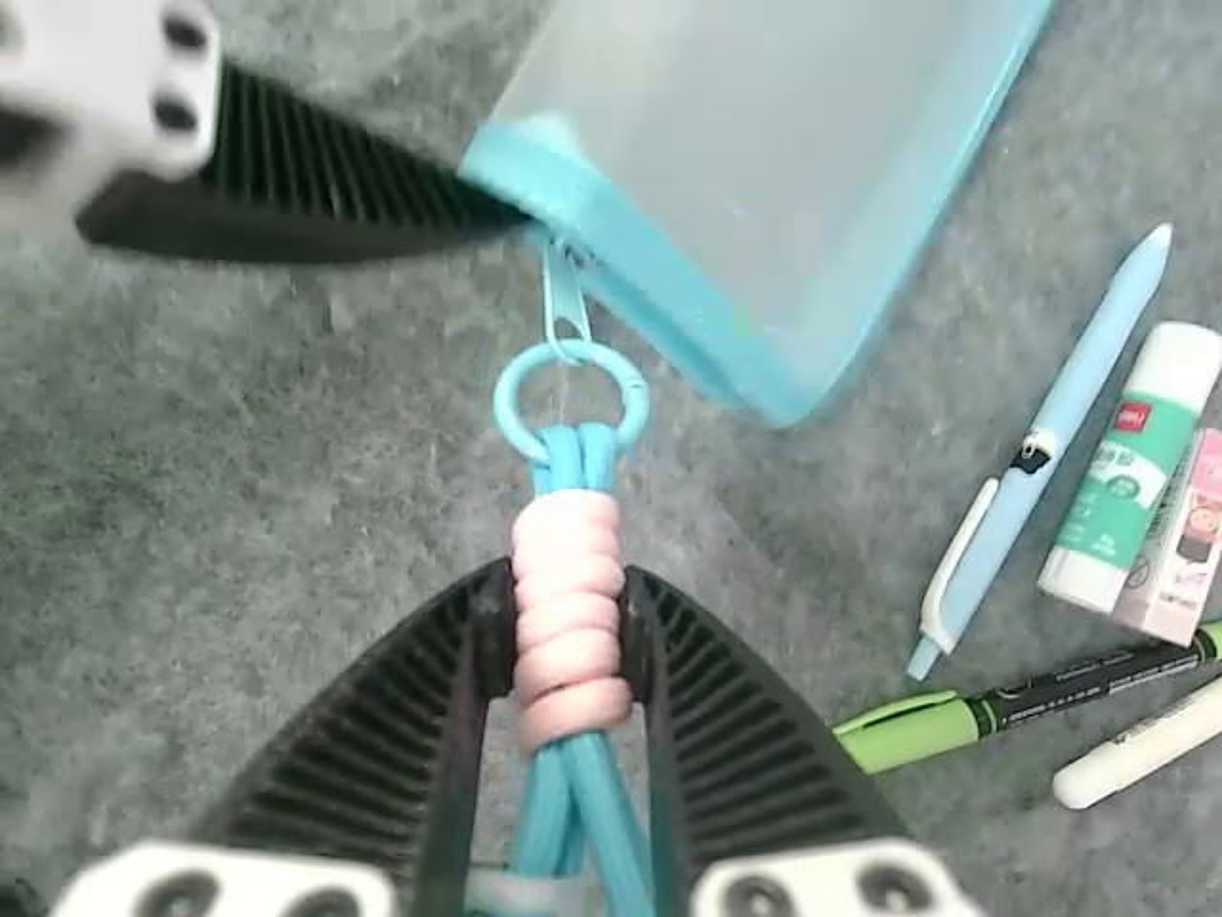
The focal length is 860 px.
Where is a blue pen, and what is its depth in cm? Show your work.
Location: (1003, 505)
Endpoints: (909, 672), (1162, 223)
Size in the image = √((1162 − 909)² + (672 − 223)²) = 515 px
True size ≈ 14.8 cm
Depth = focal length × true size / size in the image = 860 × 14.8 / 515 = 24.7 cm
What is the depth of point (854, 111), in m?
0.236
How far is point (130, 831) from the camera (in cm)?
21.8
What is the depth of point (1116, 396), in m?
0.250
